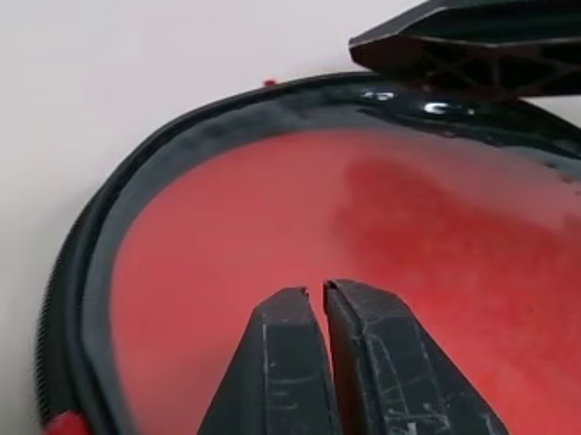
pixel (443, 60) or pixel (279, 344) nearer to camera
pixel (279, 344)
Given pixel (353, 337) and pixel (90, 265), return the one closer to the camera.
pixel (353, 337)
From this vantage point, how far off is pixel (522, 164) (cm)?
21 centimetres
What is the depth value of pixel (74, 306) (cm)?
13 centimetres
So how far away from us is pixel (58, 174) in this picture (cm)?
20 centimetres
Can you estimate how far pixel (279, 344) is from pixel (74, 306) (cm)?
7 centimetres
